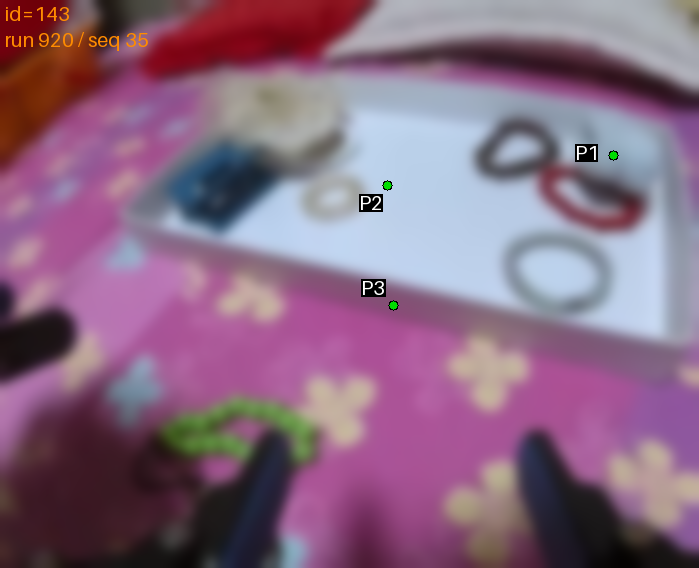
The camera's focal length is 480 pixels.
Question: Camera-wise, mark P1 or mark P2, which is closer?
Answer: Mark P1 is nearer.

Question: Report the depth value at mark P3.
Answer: Around 23 cm.

